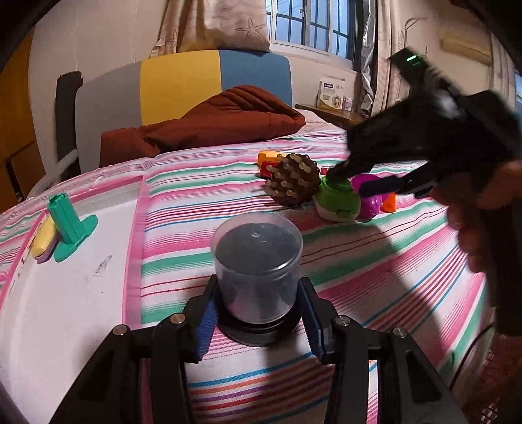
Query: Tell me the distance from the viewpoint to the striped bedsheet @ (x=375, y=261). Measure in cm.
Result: 16.3 cm
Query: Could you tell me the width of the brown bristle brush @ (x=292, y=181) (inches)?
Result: 2.5 in
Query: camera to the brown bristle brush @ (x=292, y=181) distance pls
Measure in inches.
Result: 8.2 in
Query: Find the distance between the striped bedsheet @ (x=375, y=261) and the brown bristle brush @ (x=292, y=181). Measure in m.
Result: 0.119 m
